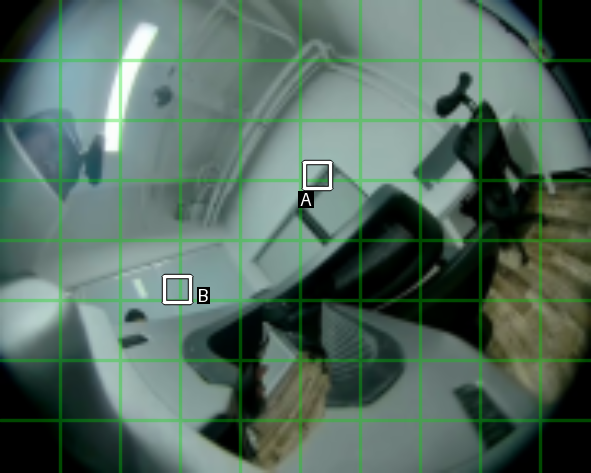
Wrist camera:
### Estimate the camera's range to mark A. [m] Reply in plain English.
About 1.62 m from the camera.

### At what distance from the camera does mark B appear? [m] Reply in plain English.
Approximately 1.53 m.

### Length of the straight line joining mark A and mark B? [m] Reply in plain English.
Roughly 2.41 m.

